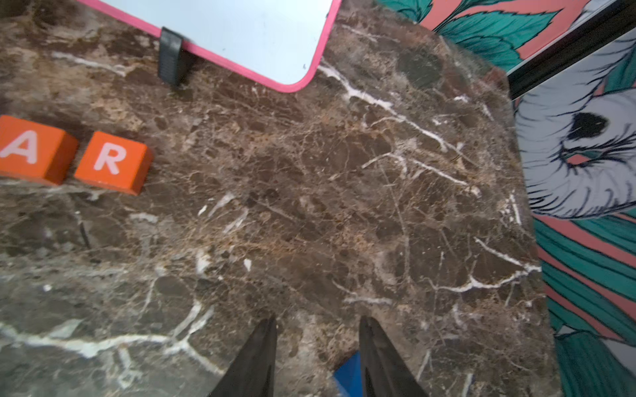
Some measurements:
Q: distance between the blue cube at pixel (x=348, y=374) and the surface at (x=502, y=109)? 41.6 cm
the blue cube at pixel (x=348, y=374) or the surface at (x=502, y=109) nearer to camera the blue cube at pixel (x=348, y=374)
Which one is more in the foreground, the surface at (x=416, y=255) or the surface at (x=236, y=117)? the surface at (x=236, y=117)
